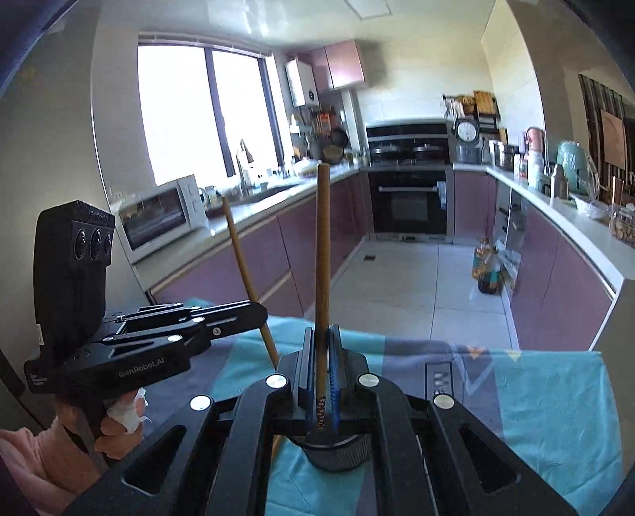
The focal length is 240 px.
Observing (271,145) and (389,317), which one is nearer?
(389,317)

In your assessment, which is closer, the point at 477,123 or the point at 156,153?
the point at 156,153

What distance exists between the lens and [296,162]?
214.6 centimetres

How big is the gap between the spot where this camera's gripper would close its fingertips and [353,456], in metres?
0.143

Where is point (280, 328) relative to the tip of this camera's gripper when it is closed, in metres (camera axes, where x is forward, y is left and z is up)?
(0.279, 0.067, -0.056)

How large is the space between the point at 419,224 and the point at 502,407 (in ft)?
7.262

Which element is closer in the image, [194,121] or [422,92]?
[194,121]

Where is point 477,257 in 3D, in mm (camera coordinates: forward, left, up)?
(1489, -1145, 122)

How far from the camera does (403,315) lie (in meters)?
1.427

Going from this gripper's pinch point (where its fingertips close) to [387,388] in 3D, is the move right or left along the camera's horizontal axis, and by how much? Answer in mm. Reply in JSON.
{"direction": "right", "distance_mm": 21}

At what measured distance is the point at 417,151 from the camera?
1.961 m

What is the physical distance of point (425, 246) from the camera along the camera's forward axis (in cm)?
216.9

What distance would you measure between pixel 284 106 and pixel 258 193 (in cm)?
108.2

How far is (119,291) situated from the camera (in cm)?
47.9

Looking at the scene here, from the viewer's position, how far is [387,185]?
6.958 ft

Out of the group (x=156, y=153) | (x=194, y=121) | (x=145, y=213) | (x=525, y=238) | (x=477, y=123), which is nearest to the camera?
(x=145, y=213)

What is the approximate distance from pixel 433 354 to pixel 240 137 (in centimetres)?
205.6

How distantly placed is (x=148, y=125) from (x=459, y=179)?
7.835 ft

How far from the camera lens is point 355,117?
2.276 m

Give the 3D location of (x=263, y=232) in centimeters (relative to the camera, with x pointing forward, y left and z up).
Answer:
(105.6, 24.8, 18.5)

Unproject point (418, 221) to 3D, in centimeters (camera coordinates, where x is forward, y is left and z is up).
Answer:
(217.3, -95.3, 50.7)

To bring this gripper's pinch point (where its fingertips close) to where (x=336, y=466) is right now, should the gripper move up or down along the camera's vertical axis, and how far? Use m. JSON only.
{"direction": "down", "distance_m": 0.156}

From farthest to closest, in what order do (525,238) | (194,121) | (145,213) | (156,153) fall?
(194,121)
(156,153)
(525,238)
(145,213)

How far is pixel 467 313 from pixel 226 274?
4.479 ft

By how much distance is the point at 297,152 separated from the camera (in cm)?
209.4

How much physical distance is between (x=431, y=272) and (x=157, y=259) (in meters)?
1.803

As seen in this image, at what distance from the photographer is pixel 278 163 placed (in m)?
2.210
